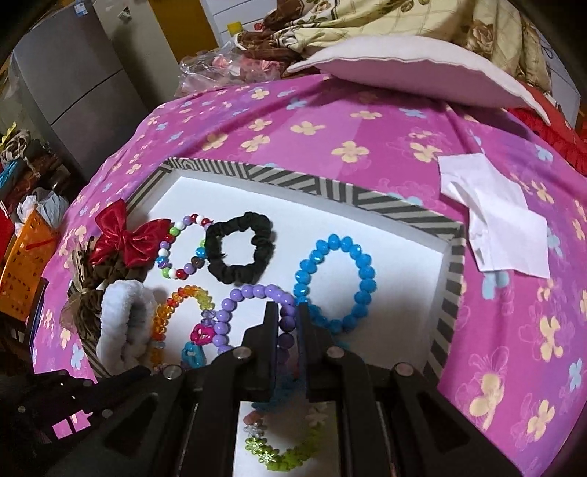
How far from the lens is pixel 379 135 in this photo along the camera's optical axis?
232mm

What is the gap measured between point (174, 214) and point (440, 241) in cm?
26.2

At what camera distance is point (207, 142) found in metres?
0.308

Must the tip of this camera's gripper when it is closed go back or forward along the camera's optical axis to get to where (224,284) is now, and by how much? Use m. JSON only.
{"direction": "forward", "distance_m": 0.041}

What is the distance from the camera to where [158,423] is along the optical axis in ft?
0.136

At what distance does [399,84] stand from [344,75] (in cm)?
9.0

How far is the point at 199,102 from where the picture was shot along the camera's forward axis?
0.511 meters

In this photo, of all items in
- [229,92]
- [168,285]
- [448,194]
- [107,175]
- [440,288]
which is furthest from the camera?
[229,92]

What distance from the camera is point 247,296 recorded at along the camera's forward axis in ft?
0.517

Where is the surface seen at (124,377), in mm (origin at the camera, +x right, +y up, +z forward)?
(-60, -48, 59)

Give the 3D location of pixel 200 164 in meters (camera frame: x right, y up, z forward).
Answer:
(-0.094, 0.098, 0.228)

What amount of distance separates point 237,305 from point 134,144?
59.2 centimetres

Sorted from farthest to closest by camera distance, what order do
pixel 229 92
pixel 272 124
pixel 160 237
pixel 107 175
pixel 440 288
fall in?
pixel 229 92 > pixel 107 175 > pixel 272 124 > pixel 160 237 > pixel 440 288

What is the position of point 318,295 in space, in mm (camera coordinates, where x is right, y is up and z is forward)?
(24, -30, 147)

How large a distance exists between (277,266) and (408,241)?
0.331 feet

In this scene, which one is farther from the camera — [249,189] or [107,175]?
[107,175]

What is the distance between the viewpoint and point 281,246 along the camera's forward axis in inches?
6.90

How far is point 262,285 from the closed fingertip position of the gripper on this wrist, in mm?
35

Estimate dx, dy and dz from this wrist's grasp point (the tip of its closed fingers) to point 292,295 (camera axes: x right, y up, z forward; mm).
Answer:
(5, 6, 20)

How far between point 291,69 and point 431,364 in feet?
1.184

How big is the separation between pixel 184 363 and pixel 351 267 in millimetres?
141

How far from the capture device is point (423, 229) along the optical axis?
13.2 centimetres

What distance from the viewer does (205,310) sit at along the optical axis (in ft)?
0.519

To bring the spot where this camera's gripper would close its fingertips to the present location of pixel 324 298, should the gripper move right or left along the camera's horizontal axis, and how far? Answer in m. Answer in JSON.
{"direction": "right", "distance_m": 0.026}

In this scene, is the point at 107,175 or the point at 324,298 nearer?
the point at 324,298

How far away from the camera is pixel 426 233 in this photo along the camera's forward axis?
0.133m

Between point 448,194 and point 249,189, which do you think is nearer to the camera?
point 448,194
